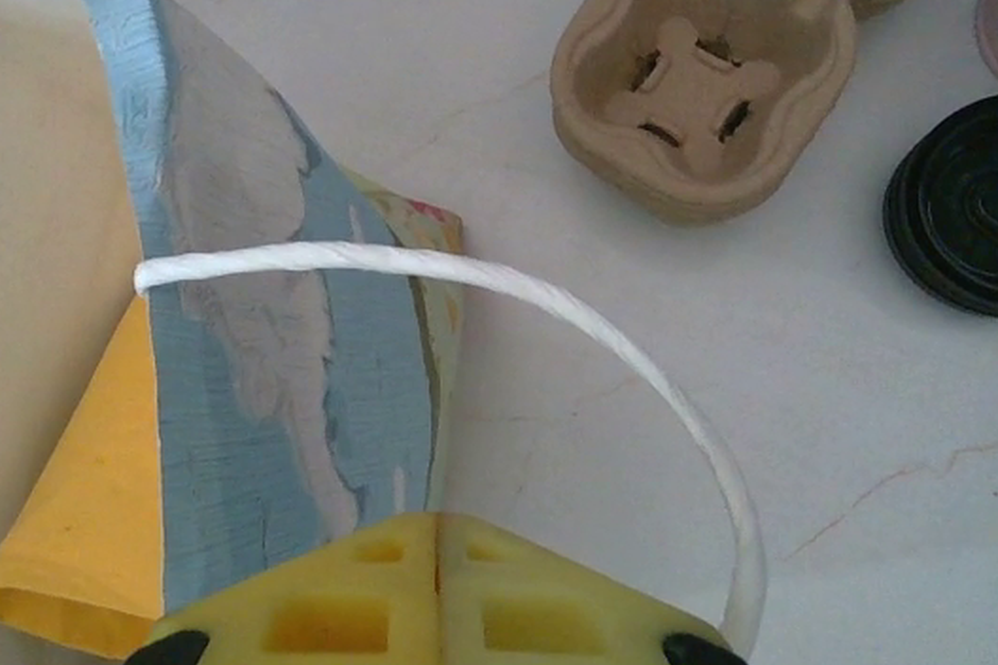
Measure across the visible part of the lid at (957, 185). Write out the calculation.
Real size: about 8.0 cm
Opposite edges: (957, 112), (957, 306)
Size in the image = 306 - 112 = 194 px
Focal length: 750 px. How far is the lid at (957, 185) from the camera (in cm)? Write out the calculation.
Distance = focal length * real size / size in the image = 750 * 8.0 / 194 = 30.9 cm
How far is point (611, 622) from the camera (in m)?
0.07
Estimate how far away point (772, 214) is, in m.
0.36
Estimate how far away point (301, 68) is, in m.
0.43
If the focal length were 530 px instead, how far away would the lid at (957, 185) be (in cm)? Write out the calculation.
Distance = focal length * real size / size in the image = 530 * 8.0 / 194 = 21.9 cm
